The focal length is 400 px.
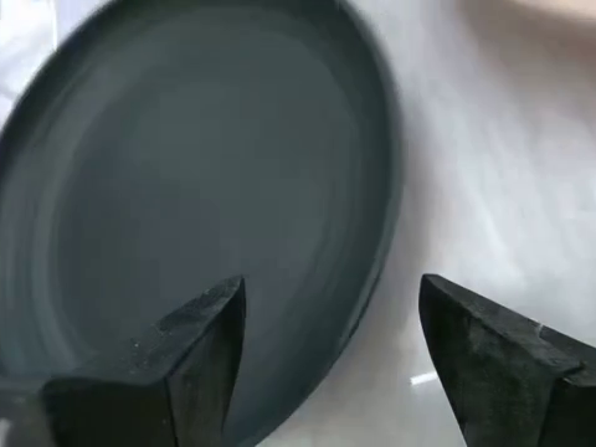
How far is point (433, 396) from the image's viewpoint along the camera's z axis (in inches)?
4.89

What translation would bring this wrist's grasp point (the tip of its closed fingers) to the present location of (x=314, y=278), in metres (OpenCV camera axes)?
(-0.005, 0.000, 0.035)

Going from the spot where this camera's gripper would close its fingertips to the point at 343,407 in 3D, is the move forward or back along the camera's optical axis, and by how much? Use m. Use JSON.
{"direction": "forward", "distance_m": 0.025}

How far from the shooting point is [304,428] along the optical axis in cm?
13.7

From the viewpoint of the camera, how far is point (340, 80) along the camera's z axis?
160 millimetres

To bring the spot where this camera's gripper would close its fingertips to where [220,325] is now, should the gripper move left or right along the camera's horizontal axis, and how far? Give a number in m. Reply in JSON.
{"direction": "left", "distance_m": 0.027}

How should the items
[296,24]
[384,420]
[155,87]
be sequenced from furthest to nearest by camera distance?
[155,87] → [296,24] → [384,420]

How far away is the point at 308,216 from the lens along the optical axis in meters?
0.152

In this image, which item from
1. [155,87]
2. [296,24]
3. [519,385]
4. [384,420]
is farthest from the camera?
[155,87]

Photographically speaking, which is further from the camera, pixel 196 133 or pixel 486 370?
pixel 196 133

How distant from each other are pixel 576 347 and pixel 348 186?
0.095 meters

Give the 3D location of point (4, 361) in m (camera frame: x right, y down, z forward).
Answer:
(-0.129, 0.061, 0.175)

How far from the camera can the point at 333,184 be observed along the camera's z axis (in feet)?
0.495

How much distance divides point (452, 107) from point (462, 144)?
0.015 meters

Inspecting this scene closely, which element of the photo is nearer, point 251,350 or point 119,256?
point 251,350

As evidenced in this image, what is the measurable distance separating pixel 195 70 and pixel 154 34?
0.117ft

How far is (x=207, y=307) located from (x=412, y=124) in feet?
0.354

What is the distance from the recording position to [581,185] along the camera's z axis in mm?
127

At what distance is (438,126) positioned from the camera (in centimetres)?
14.9

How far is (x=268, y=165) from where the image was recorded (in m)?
0.165

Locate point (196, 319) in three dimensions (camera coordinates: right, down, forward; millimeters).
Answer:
(-20, 19, 78)

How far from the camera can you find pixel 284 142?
6.50 inches

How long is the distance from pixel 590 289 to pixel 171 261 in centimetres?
15.2

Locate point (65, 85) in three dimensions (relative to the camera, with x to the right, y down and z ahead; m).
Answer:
(-0.127, -0.075, 0.219)

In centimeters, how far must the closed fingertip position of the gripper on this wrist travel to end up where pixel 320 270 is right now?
3.5

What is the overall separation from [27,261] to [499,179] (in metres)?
0.218

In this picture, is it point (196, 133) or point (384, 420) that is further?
point (196, 133)
